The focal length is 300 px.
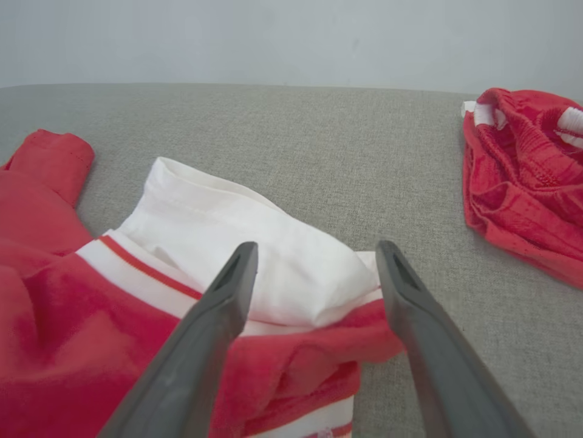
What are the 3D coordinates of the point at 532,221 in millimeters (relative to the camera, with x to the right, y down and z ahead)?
(113, 1, 126)

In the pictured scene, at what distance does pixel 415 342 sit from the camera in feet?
0.224

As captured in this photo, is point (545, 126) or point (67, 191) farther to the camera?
point (67, 191)

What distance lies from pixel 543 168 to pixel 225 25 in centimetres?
46.3

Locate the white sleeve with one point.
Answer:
(212, 224)

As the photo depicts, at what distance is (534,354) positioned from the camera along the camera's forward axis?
112 mm

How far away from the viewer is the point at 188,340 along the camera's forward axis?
0.069 m

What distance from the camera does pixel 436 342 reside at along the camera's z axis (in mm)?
64

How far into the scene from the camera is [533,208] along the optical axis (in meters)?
0.126

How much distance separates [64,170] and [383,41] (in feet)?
1.282

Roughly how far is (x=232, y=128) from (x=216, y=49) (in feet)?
0.980

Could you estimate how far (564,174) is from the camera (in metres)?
0.129

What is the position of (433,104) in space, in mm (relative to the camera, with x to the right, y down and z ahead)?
(129, -104, 256)

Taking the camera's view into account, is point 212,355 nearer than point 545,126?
Yes

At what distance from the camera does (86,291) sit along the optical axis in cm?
12.1

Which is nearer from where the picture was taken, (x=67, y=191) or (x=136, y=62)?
(x=67, y=191)

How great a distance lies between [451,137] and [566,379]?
167 mm

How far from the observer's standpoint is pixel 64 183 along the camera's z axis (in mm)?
213
